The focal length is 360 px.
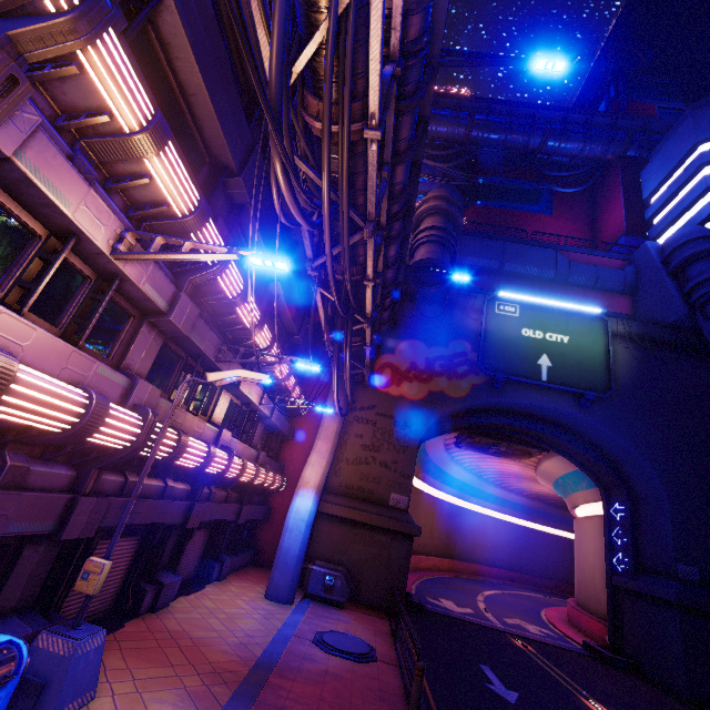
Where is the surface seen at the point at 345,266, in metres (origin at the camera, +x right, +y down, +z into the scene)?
(-0.25, -2.32, 9.32)

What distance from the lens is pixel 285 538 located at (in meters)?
14.8

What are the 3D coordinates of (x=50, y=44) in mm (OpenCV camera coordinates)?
(-3961, -4033, 4617)

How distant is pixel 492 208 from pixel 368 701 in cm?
4409

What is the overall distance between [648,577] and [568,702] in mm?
10712

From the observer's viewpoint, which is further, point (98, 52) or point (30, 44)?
point (98, 52)

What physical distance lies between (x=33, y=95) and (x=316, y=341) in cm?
2032

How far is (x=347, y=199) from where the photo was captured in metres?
7.46

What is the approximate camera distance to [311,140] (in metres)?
9.04

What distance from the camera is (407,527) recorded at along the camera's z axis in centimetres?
1781

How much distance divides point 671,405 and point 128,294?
88.9 ft

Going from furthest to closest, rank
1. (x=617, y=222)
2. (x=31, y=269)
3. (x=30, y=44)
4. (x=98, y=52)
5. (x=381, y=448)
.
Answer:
(x=617, y=222), (x=381, y=448), (x=31, y=269), (x=98, y=52), (x=30, y=44)

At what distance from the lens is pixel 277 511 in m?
20.8

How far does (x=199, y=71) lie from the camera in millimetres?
7770

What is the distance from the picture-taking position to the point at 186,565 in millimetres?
13164

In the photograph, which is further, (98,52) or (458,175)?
(458,175)

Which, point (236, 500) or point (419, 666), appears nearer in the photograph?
point (419, 666)

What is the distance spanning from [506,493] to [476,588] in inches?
701

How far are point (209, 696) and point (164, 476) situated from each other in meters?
5.07

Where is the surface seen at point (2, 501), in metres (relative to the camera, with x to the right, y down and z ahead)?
(-5.39, 2.25, 5.43)

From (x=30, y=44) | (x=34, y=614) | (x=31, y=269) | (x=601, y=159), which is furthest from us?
(x=601, y=159)

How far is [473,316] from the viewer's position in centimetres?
2339

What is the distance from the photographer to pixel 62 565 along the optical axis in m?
7.46
